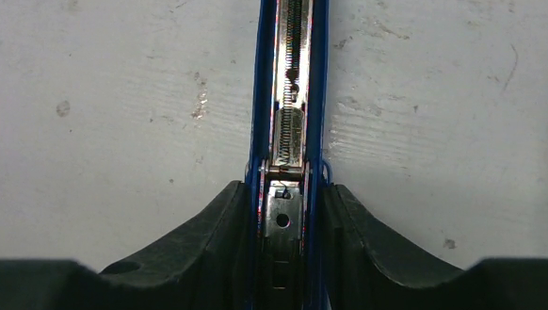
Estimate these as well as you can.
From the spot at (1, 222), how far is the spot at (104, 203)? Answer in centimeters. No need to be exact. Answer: 5 centimeters.
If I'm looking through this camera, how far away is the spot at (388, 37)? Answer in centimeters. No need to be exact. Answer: 16 centimeters.
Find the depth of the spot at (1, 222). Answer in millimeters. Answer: 180 millimeters.
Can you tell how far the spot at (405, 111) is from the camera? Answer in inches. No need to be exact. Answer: 6 inches.
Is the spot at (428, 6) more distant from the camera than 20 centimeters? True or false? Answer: False.
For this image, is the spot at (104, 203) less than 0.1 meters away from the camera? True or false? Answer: False.
